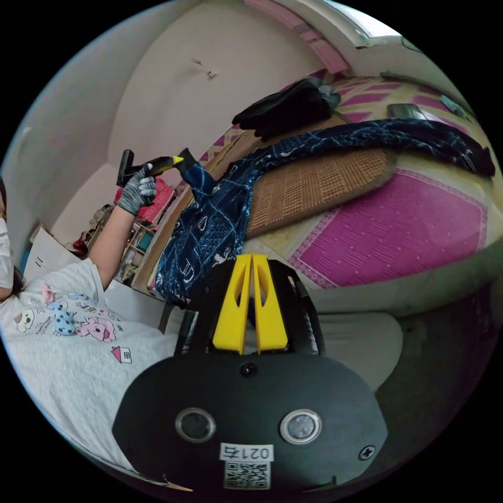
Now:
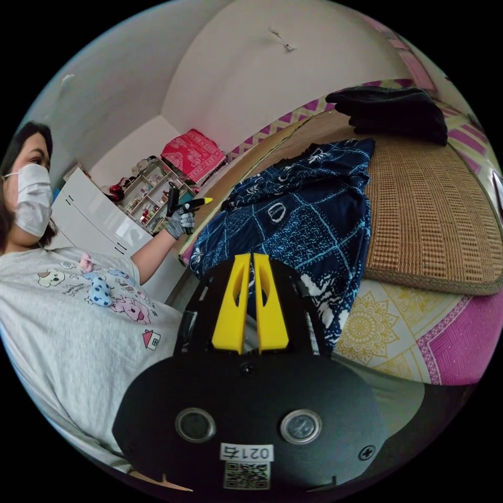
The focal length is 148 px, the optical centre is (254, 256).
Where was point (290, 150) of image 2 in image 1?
[219, 172]
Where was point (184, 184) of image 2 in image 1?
[141, 226]
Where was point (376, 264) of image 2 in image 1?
[253, 227]
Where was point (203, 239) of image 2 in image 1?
[162, 265]
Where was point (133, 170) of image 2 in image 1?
[91, 222]
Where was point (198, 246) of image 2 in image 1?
[159, 272]
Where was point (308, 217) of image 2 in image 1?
[218, 219]
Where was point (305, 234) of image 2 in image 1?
[217, 230]
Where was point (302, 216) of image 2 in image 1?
[215, 219]
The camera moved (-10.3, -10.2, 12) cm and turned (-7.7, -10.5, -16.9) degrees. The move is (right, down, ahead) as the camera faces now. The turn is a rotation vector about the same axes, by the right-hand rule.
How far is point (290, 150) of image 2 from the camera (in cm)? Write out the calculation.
In image 1: (219, 172)
Lens distortion: too large to triangulate
Depth by eye ≈ 74.0 cm
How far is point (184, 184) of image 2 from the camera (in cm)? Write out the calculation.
In image 1: (141, 226)
Lens distortion: too large to triangulate
Depth by eye ≈ 278.3 cm
